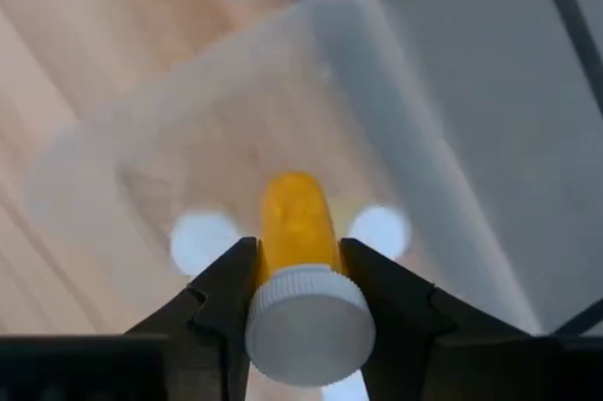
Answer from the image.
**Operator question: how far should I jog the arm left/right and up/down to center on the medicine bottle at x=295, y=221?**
0.3 centimeters left and 0.9 centimeters up

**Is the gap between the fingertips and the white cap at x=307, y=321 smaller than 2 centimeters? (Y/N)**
N

